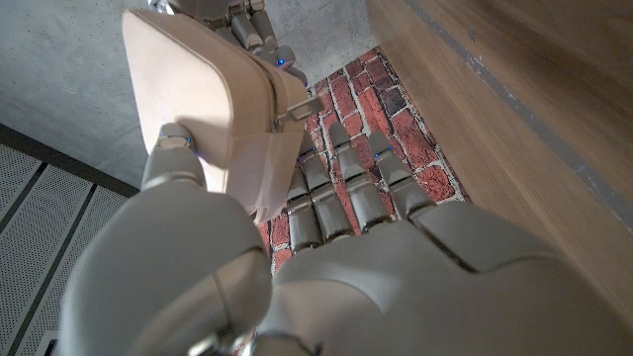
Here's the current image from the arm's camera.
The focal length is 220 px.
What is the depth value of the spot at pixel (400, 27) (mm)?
518 millimetres
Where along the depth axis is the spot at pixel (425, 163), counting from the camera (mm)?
538 millimetres
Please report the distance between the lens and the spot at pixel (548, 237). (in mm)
262 millimetres
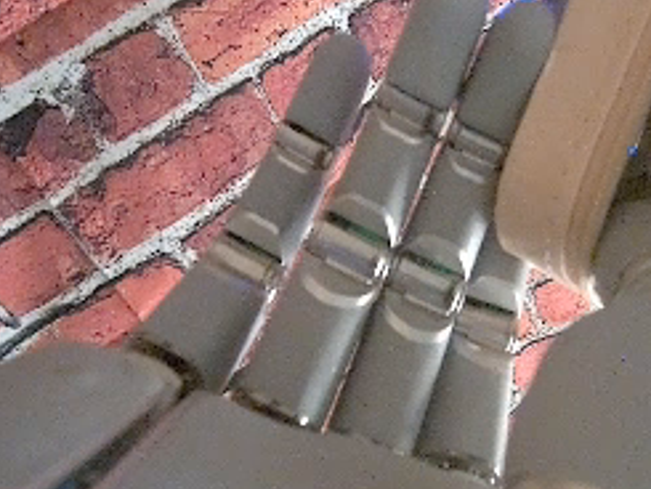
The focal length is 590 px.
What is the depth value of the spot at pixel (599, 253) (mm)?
94 millimetres
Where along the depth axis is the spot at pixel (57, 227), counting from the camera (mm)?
532 millimetres
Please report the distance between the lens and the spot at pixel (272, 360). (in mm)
105 millimetres
